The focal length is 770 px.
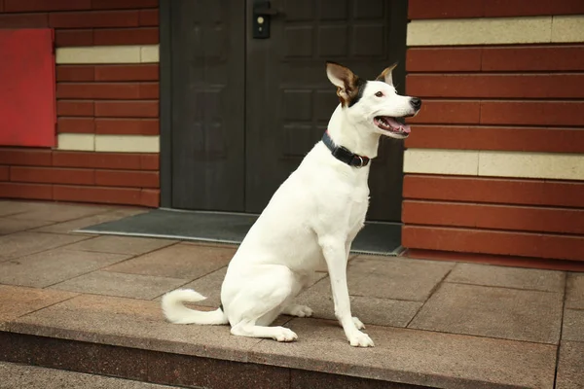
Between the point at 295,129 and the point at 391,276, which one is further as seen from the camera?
the point at 295,129

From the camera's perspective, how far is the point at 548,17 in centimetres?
552

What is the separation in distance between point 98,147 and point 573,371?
5952 millimetres

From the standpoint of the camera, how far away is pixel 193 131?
783cm

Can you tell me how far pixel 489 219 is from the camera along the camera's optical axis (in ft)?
19.0

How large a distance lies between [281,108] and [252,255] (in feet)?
12.2

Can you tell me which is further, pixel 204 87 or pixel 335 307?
pixel 204 87

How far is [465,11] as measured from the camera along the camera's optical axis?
5703 millimetres

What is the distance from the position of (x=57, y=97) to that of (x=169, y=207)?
1768mm

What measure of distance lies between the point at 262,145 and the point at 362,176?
3.75 meters

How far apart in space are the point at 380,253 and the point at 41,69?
14.7ft

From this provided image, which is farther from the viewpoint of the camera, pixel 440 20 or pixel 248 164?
pixel 248 164

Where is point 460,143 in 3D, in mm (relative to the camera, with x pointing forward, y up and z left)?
(5812, 387, -1280)

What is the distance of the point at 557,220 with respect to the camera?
18.4 ft

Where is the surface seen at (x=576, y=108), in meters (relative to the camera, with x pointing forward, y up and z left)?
(5.50, 0.62, -2.04)

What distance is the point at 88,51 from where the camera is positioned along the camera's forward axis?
8102 millimetres

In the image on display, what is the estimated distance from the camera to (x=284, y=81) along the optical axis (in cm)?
738

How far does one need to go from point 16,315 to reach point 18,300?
1.02ft

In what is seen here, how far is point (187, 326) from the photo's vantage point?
4020 millimetres

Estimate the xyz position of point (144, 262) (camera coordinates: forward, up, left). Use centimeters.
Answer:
(567, -50, 109)

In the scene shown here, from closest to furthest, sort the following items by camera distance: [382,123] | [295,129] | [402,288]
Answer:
[382,123]
[402,288]
[295,129]

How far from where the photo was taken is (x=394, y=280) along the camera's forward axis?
17.1 ft

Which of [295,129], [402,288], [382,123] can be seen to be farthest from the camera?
[295,129]
